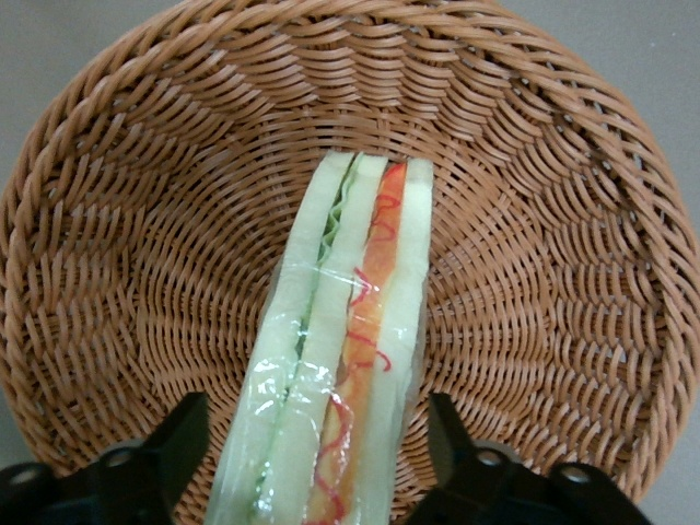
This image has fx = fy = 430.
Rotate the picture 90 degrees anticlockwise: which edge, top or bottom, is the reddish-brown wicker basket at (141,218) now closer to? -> Bottom
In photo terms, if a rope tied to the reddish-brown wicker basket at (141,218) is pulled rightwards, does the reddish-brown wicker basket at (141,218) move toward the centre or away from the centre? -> Toward the centre
